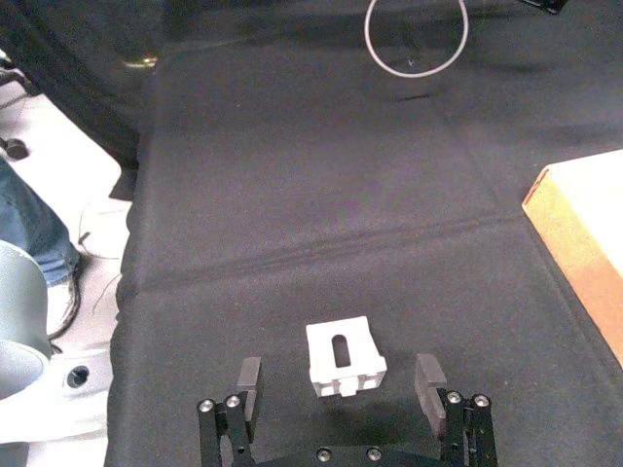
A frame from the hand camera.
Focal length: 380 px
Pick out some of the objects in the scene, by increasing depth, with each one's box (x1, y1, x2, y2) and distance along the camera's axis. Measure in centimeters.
- white plastic part: [307, 316, 386, 397], 17.5 cm
- cardboard box: [523, 151, 623, 366], 21.7 cm

